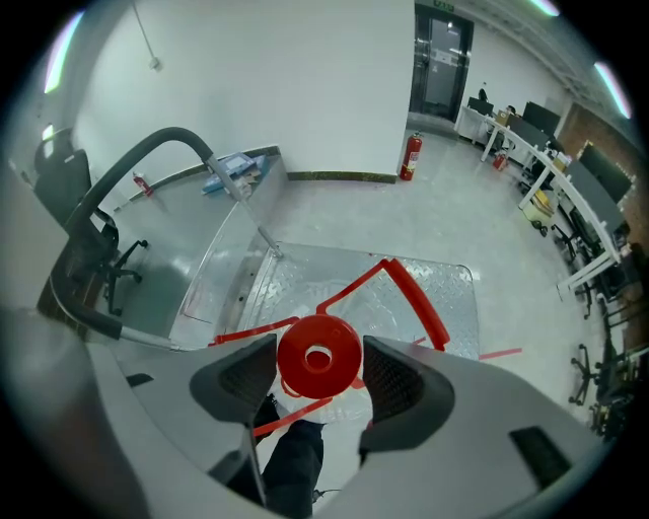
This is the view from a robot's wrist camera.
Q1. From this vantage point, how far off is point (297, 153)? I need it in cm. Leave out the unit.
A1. 114.9

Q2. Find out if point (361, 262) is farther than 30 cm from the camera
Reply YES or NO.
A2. YES

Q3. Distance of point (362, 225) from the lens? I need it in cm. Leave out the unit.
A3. 103.7

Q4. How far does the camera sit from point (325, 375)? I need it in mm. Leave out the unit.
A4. 100

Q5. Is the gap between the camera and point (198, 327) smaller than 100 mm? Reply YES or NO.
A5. NO

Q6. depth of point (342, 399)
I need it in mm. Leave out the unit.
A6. 436

